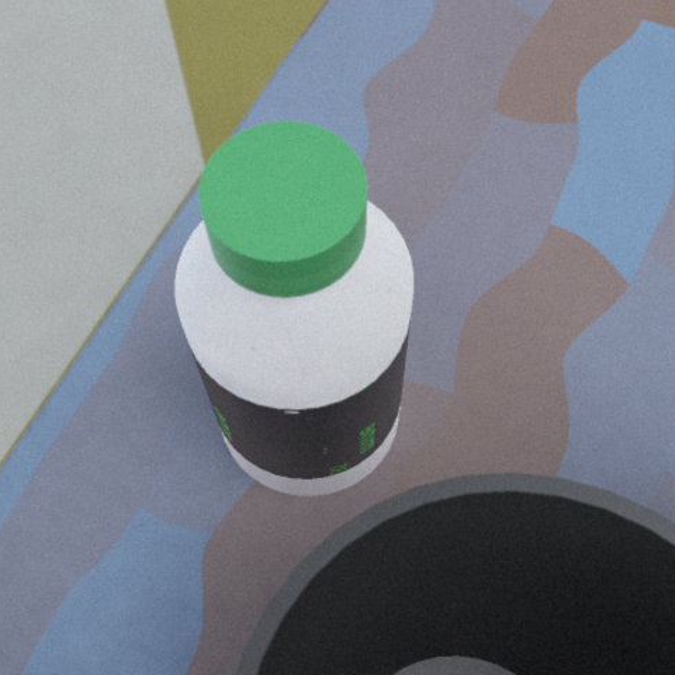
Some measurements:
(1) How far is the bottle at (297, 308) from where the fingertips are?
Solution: 76 mm
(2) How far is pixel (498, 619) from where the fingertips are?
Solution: 100 mm
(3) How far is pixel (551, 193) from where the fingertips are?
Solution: 209 mm
